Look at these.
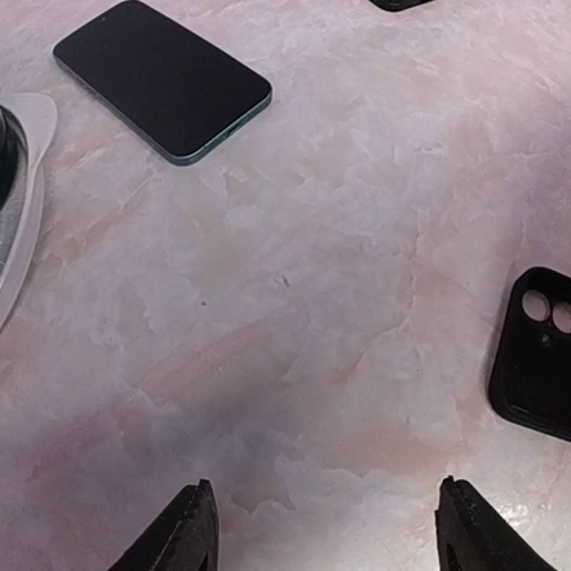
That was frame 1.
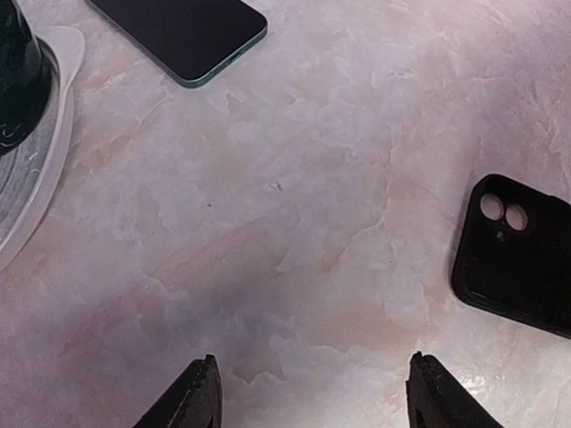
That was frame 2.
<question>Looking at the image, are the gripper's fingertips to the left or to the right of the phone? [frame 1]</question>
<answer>right</answer>
